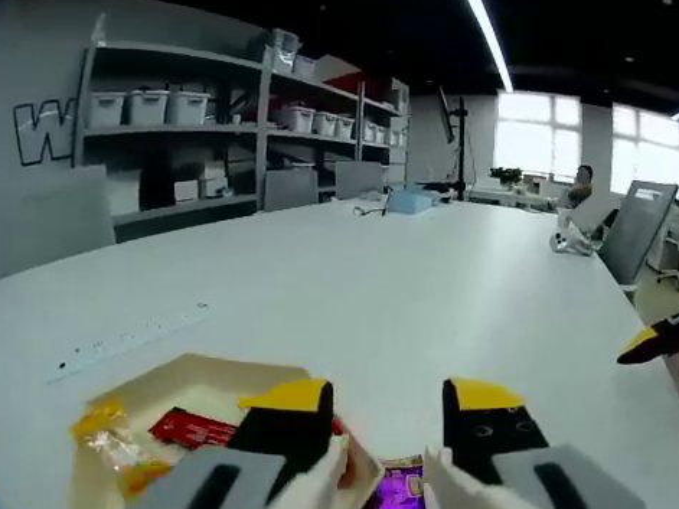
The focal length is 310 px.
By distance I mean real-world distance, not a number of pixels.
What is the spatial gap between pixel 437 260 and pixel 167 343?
0.516m

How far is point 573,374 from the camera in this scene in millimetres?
224

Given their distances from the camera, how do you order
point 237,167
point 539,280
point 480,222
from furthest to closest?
point 237,167, point 480,222, point 539,280

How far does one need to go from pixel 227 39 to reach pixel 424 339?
328.9cm

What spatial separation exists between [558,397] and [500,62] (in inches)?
170.94

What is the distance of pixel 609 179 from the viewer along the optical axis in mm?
3648

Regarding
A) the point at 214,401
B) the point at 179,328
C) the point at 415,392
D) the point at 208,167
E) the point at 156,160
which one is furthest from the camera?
the point at 208,167

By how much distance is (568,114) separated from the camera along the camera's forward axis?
12.636 feet

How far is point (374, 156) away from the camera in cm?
432.1

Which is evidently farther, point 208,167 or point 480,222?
point 208,167

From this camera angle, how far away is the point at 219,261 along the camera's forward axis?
0.606 m

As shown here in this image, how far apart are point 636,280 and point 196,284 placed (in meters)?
1.074

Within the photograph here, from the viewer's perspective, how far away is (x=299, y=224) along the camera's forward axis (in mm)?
998

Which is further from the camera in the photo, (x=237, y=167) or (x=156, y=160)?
(x=237, y=167)

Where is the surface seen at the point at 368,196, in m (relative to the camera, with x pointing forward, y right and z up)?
(1.650, 0.156, 0.318)

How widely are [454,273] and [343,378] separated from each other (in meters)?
0.349

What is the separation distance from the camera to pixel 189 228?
0.934 m

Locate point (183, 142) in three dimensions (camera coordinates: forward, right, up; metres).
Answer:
(2.291, -1.401, 0.958)

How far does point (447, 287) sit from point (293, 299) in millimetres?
243

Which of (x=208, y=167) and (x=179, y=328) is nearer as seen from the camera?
(x=179, y=328)

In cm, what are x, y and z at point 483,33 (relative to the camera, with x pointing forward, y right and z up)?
(238.2, 147.2, 242.6)

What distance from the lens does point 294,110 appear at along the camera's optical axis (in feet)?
8.697

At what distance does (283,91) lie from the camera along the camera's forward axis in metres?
2.875
